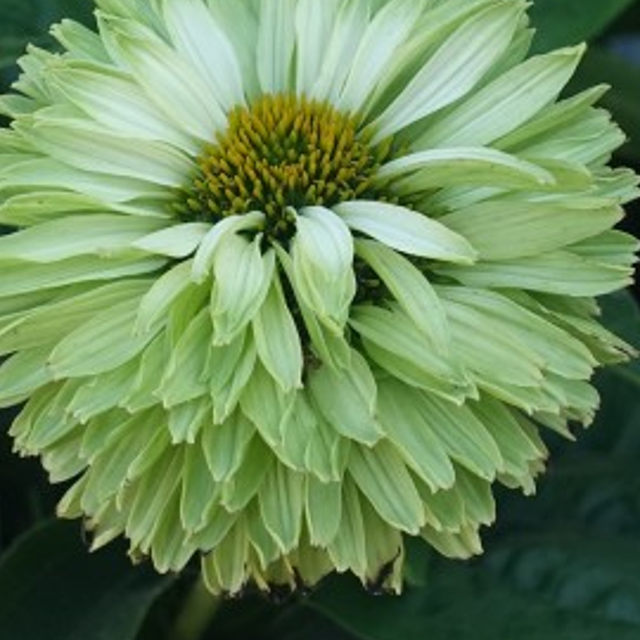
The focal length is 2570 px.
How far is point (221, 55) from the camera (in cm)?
34.2
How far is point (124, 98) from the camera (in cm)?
33.2
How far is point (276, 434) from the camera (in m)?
0.312
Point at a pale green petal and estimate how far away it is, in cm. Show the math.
Location: (551, 273)
Opposite edges: (444, 271), (631, 276)
Size in the image = √((631 − 444)² + (276 − 271)²) = 187 px
Physical size ≈ 2.4 cm
Depth = focal length × physical size / size in the image = 2570 × 2.4 / 187 = 33.0 cm
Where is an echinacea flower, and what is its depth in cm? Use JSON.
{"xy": [295, 264], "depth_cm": 32.1}
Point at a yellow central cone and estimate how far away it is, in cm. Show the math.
Location: (283, 162)
Opposite edges: (193, 186), (366, 143)
Size in the image = √((366 − 193)² + (186 − 143)²) = 178 px
Physical size ≈ 2.4 cm
Depth = focal length × physical size / size in the image = 2570 × 2.4 / 178 = 34.7 cm
